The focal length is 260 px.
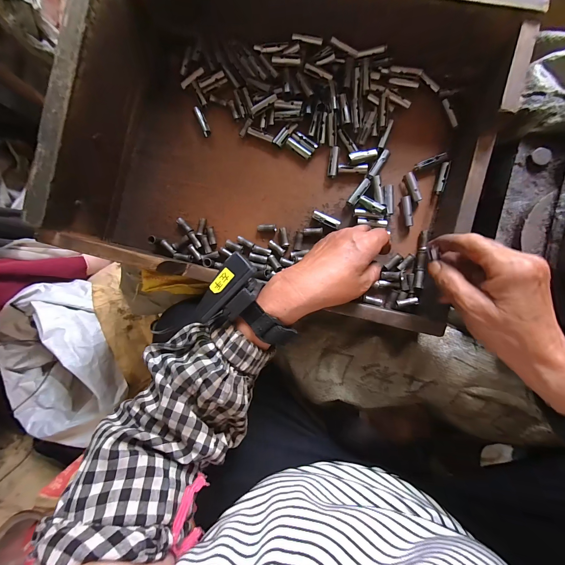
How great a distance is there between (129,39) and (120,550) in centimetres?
50.1

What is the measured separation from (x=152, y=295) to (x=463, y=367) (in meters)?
0.447

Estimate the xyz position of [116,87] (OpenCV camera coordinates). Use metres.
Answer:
(-0.203, -0.238, 0.324)

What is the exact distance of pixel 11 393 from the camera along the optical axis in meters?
0.615

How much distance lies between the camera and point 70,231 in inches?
12.25

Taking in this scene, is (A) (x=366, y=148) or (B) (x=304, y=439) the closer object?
(A) (x=366, y=148)

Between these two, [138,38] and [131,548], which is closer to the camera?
[131,548]

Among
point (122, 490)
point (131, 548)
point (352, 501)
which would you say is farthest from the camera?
point (352, 501)

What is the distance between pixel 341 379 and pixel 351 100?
354mm

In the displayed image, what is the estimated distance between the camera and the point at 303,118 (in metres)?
0.340

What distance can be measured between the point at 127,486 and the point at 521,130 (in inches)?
20.16

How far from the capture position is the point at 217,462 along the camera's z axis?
0.818 feet

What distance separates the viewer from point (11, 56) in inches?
23.78

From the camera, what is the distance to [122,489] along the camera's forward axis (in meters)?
0.201

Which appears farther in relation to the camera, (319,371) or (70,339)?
(70,339)

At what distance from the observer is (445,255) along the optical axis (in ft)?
0.887

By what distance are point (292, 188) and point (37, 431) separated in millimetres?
743

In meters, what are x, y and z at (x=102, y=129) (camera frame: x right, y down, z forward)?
(-0.219, -0.186, 0.321)

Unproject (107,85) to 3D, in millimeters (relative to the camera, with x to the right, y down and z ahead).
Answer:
(-207, -234, 314)

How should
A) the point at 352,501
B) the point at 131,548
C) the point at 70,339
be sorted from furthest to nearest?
the point at 70,339 > the point at 352,501 > the point at 131,548

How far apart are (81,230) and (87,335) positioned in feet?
0.938

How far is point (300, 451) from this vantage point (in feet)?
1.223

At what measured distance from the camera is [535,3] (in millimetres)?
246
